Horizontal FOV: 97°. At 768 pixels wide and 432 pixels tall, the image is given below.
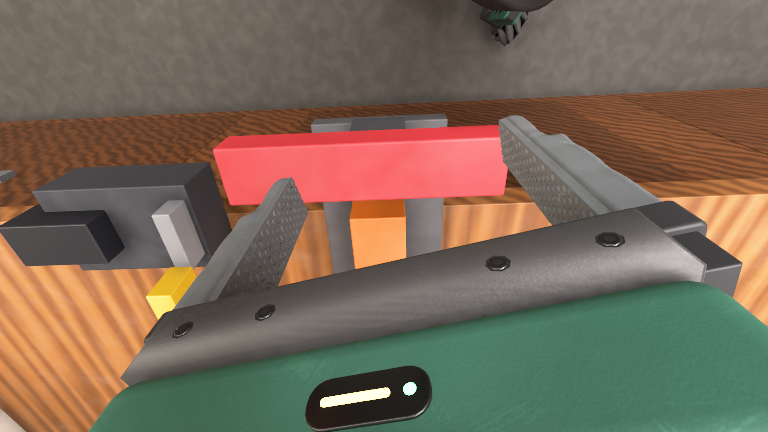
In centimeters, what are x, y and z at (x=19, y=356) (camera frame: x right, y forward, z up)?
(-70.4, 66.3, -27.1)

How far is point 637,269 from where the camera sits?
57 millimetres

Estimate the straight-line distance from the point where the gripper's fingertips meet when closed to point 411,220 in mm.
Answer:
287

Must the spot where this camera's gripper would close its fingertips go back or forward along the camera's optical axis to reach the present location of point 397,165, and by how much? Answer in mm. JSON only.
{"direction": "forward", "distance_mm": 67}

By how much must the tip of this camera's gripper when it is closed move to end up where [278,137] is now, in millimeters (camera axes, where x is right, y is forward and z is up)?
(-87, 77, 35)

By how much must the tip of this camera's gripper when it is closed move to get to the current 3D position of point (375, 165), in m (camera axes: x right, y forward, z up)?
(-0.013, 0.067, 0.012)

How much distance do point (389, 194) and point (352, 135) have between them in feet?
0.171

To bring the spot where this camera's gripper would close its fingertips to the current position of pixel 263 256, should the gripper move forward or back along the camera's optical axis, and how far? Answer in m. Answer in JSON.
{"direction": "back", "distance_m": 0.045}

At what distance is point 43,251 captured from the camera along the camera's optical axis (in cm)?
40.2

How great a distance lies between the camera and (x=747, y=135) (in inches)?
32.29

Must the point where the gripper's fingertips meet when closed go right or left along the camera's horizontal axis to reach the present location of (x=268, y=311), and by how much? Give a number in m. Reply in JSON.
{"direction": "left", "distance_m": 0.032}

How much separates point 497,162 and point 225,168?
0.199m

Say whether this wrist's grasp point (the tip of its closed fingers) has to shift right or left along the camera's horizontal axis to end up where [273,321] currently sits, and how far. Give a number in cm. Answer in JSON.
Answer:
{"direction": "left", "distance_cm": 3.0}

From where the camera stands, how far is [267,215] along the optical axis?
15.0 cm

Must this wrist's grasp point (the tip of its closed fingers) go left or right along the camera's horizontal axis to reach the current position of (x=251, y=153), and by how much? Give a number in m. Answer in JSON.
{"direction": "left", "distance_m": 0.102}

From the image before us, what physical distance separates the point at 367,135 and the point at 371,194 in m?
0.044

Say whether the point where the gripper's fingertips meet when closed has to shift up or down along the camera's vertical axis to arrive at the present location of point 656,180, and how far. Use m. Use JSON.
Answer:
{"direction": "up", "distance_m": 0.042}

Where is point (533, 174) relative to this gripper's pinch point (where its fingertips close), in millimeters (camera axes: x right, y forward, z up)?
(52, -50, -9)

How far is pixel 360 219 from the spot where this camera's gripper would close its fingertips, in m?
0.209

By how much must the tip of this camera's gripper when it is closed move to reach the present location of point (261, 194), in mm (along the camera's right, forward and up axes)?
(-101, 80, -8)
